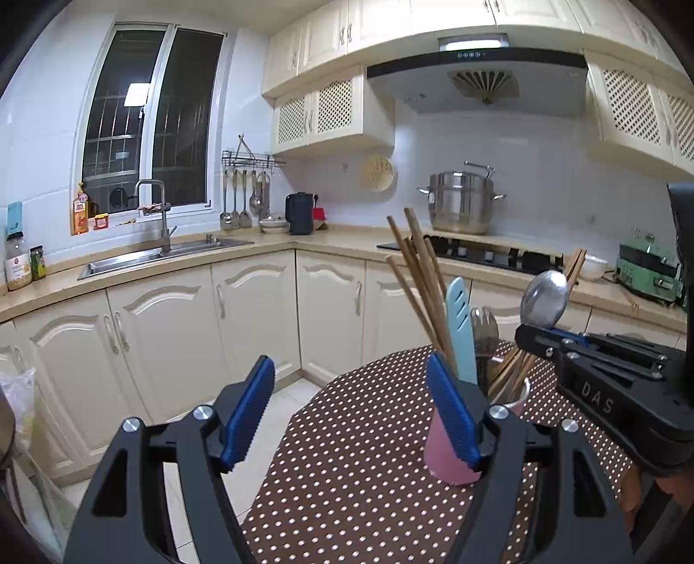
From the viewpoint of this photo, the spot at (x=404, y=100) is 43.6 inches away.
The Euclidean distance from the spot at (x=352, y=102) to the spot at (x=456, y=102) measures 21.2 inches.
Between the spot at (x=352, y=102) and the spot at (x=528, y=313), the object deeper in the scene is the spot at (x=352, y=102).
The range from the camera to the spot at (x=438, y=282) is 7.9 inches.
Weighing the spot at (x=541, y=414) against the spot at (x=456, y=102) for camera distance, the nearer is the spot at (x=541, y=414).
